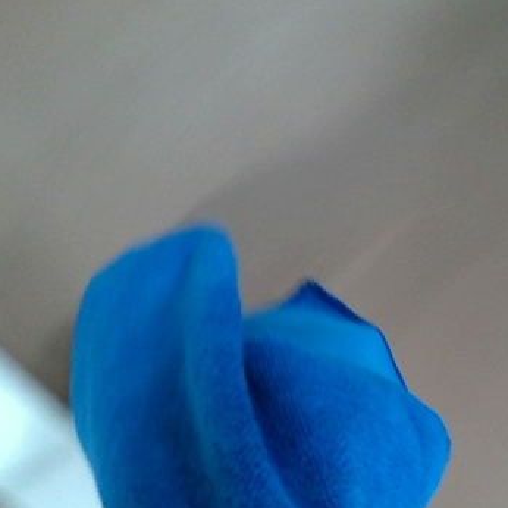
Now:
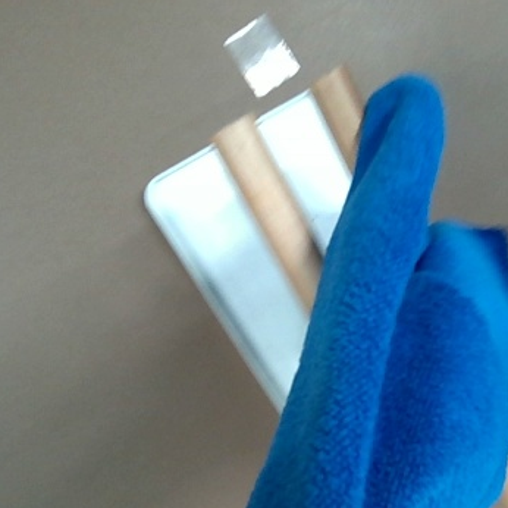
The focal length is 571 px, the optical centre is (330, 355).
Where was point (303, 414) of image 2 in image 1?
moved
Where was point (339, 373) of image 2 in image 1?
moved
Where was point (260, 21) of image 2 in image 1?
out of view
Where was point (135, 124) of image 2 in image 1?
out of view
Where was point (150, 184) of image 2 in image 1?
out of view
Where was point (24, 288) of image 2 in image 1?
out of view
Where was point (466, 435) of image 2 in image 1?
moved
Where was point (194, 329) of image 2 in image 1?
out of view
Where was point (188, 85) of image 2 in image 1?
out of view
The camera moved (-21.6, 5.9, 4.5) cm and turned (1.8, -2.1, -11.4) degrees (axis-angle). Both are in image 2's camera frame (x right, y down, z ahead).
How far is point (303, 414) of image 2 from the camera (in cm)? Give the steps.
In image 1: it moved, so can't triangulate
Depth by eye ≈ 12.9 cm
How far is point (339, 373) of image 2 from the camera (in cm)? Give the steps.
In image 1: it moved, so can't triangulate
Depth by eye ≈ 13.3 cm
